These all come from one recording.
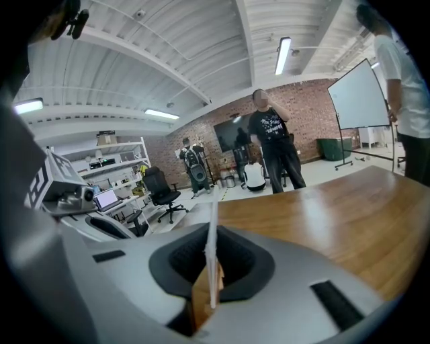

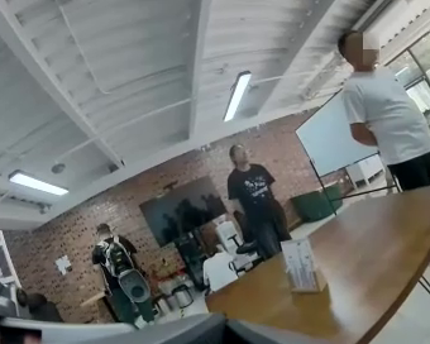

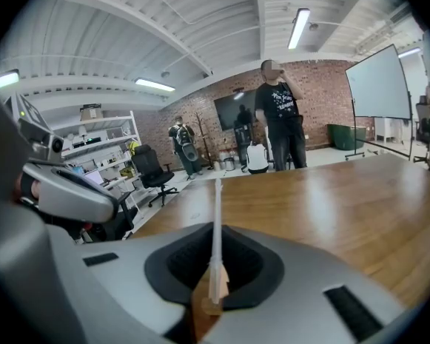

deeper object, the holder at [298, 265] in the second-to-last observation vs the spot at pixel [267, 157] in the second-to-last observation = spot at pixel [267, 157] in the second-to-last observation
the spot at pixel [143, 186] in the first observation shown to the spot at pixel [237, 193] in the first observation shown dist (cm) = 225
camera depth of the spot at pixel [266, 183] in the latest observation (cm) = 35
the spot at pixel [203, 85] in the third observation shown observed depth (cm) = 273
